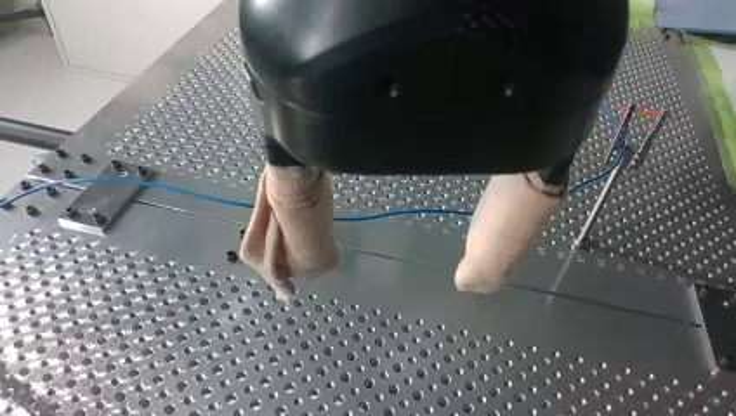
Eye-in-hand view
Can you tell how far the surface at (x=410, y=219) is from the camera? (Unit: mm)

The depth is 567 millimeters.

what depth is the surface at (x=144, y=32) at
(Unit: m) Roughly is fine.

It's roughly 1.79 meters from the lens.

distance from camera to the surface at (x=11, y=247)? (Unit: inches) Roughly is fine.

The camera is 20 inches from the surface at (x=11, y=247).

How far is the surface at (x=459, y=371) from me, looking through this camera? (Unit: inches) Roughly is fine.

The depth is 17 inches.

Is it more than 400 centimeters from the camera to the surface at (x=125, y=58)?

no

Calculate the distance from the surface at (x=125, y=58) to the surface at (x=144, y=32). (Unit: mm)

It's about 147 millimeters.

